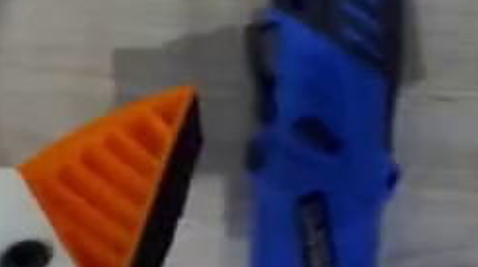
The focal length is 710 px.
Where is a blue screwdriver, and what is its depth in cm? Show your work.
Location: (324, 114)
Opposite edges: (258, 112), (392, 117)
Span in pixels = √((392 − 258)² + (117 − 112)²) = 134 px
Actual span ≈ 4.5 cm
Distance = focal length × actual span / span in pixels = 710 × 4.5 / 134 = 23.8 cm
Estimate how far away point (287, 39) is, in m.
0.23
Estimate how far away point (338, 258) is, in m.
0.24
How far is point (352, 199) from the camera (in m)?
0.24
